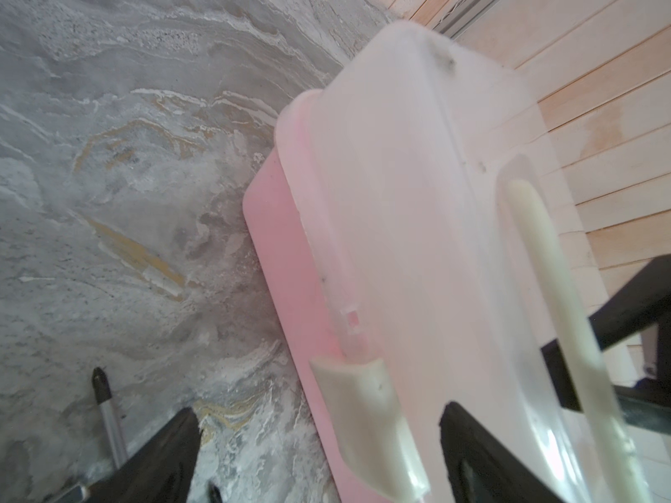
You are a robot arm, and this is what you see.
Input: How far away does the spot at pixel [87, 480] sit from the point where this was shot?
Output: 10.0 cm
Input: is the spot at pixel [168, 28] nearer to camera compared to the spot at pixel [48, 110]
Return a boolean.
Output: False
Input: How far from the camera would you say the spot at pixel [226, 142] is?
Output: 18.4 cm
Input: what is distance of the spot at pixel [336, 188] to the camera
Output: 11.4 cm
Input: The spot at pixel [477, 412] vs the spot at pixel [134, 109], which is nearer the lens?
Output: The spot at pixel [477, 412]
